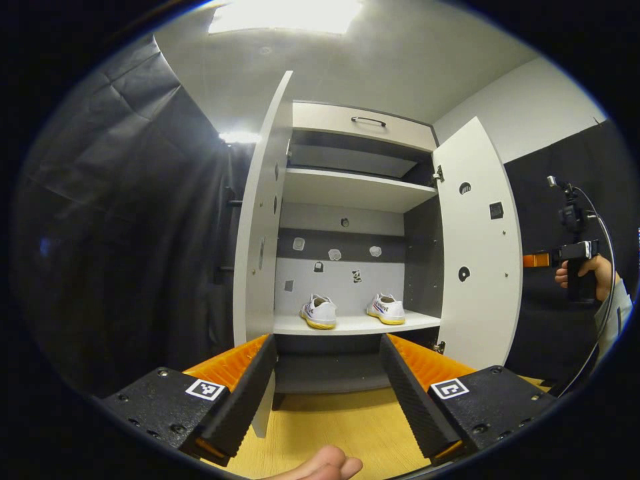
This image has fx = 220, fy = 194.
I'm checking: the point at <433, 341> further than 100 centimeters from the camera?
No.
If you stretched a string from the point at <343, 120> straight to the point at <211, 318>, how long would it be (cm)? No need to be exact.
About 111 centimeters.
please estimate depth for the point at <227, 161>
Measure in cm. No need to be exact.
I'd say 107 centimeters.
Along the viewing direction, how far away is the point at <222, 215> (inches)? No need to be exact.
It's 40 inches away.
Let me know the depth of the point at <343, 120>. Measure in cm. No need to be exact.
I'd say 59 centimeters.
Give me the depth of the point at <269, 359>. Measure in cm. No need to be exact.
The point at <269, 359> sits about 13 centimeters away.
